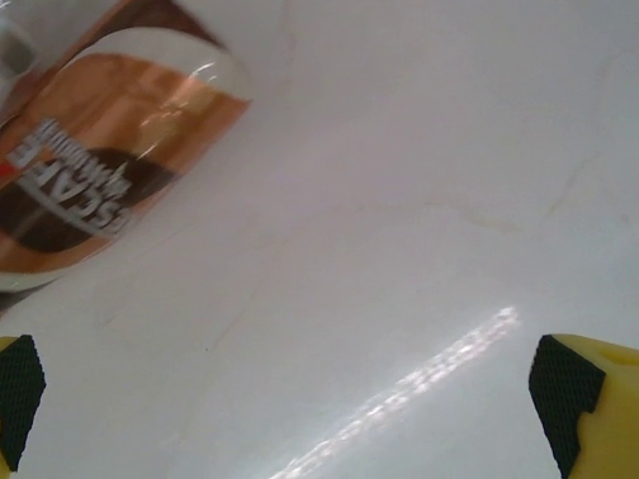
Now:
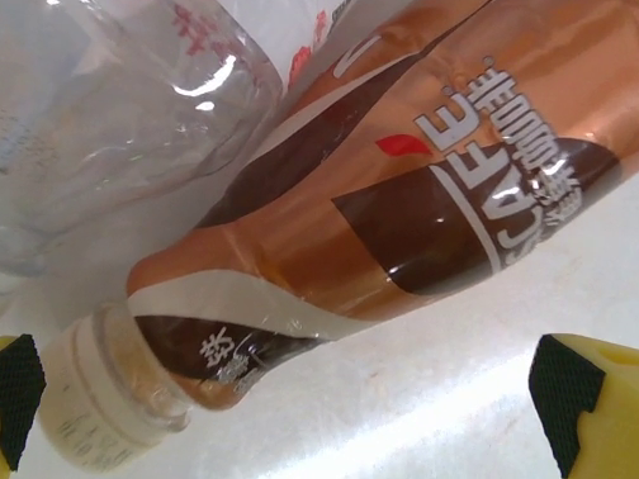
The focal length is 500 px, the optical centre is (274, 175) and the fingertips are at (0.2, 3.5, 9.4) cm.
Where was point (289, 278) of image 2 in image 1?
out of view
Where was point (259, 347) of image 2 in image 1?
out of view
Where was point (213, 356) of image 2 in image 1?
out of view
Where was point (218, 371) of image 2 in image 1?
out of view
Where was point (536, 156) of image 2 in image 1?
[76, 162]
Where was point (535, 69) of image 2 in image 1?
[71, 112]
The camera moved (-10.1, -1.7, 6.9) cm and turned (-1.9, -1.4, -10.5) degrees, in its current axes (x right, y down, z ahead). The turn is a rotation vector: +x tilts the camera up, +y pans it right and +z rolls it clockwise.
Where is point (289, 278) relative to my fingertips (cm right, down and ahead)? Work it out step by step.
Same point in image 1: out of view, so can't triangulate
Estimated depth ≈ 9.2 cm
Right of the camera = (x - centre x) · depth / focal length = (289 - 274) · 9.2 / 500 = 0.3 cm
Down from the camera = (y - centre y) · depth / focal length = (278 - 175) · 9.2 / 500 = 1.9 cm
From the fingertips = (right, down, depth) - fingertips = (0.3, 1.9, 9.2) - (0.2, 3.5, 9.4) = (0.1, -1.6, -0.2) cm
Would the fingertips close on that exact spot? maybe
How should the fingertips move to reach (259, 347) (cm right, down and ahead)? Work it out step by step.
Same point in image 1: out of view, so can't triangulate
Estimated depth ≈ 9.7 cm
Right of the camera = (x - centre x) · depth / focal length = (259 - 274) · 9.7 / 500 = -0.3 cm
Down from the camera = (y - centre y) · depth / focal length = (347 - 175) · 9.7 / 500 = 3.3 cm
From the fingertips = (right, down, depth) - fingertips = (-0.3, 3.3, 9.7) - (0.2, 3.5, 9.4) = (-0.5, -0.2, 0.3) cm
Would the fingertips close on that exact spot? yes
